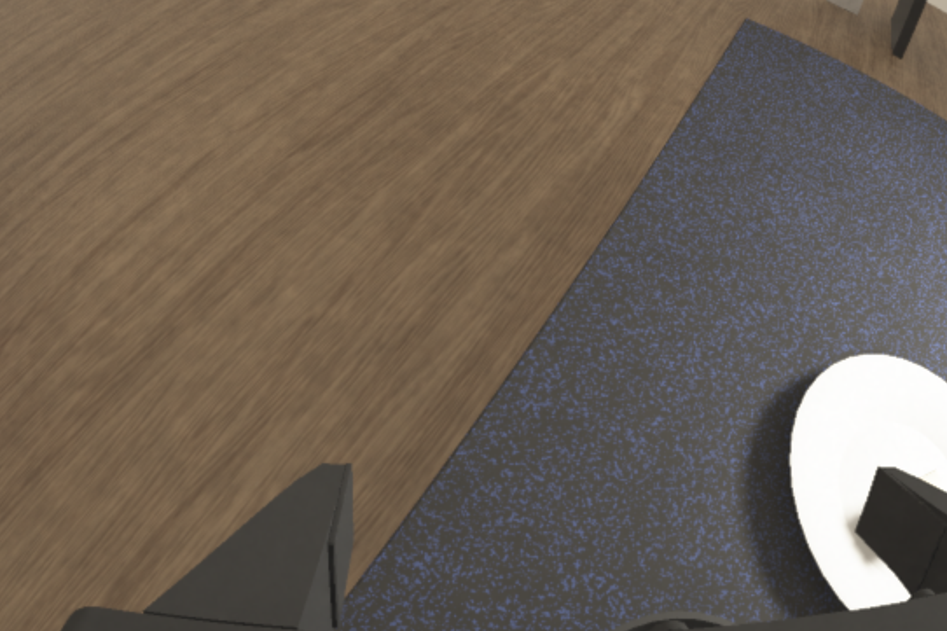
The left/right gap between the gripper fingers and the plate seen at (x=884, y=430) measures 237 mm right.
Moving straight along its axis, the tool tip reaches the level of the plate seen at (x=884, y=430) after 187 mm.
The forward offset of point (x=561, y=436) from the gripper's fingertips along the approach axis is 197 mm.
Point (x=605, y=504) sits 201 mm from the gripper's fingertips.
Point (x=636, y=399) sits 235 mm from the gripper's fingertips.
